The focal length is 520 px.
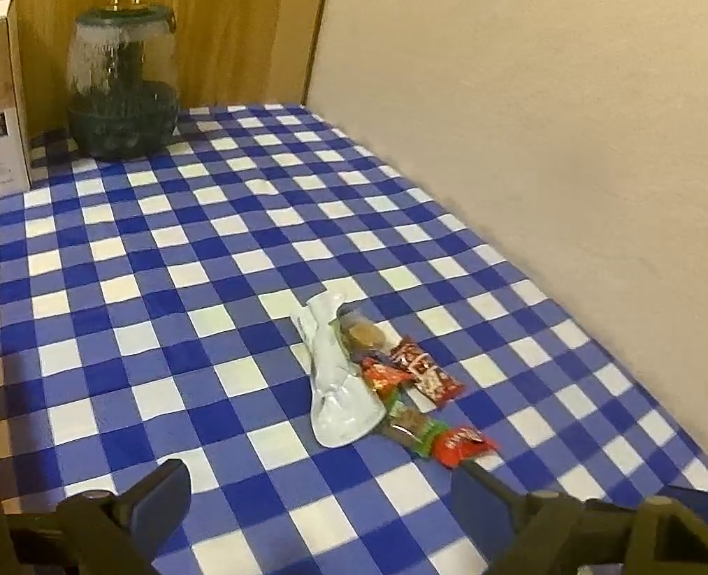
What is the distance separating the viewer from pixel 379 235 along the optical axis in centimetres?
48.1

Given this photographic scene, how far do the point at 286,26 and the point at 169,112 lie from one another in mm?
232

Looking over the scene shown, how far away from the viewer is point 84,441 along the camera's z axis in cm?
25.5

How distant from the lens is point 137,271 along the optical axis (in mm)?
377

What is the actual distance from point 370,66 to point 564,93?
10.83 inches

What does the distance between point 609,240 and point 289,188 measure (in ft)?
1.013

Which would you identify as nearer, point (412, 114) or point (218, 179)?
point (218, 179)

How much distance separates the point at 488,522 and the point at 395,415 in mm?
191

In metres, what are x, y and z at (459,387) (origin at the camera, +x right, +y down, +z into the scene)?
(0.072, 0.067, 0.344)

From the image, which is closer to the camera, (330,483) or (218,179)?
(330,483)

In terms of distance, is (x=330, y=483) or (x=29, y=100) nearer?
(x=330, y=483)

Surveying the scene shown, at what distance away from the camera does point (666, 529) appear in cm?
7.7

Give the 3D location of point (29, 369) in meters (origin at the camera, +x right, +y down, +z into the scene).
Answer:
(-0.206, 0.048, 0.283)

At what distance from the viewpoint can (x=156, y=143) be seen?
52.0cm

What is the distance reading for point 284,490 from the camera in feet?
0.857

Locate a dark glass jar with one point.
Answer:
(123, 89)

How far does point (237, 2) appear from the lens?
578mm

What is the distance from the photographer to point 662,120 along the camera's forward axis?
337 millimetres
